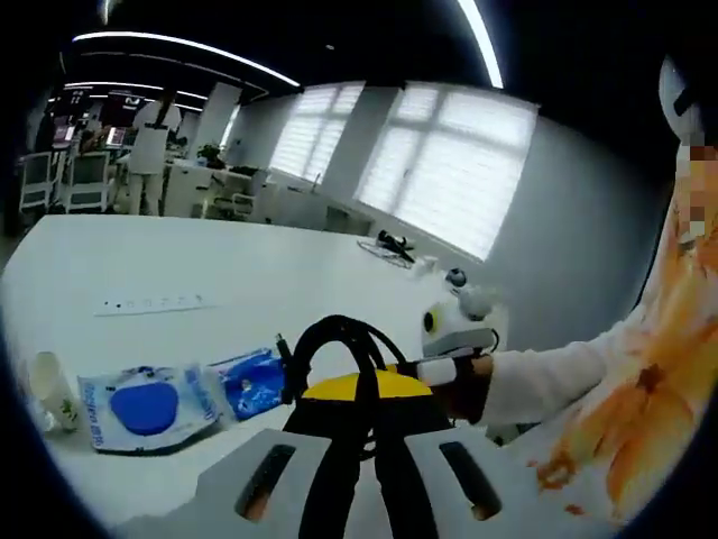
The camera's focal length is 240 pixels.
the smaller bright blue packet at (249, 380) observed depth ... 0.30 m
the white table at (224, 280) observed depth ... 0.53 m
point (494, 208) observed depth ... 1.98 m
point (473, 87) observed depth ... 1.91 m
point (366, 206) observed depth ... 2.76 m
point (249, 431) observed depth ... 0.23 m
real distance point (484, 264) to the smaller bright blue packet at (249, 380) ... 2.17 m
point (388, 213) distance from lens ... 2.60 m
